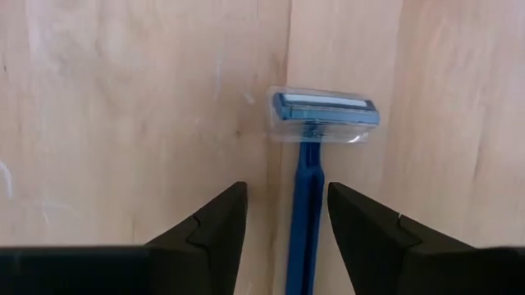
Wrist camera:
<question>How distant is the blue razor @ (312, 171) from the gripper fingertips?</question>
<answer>The gap is 14 mm.</answer>
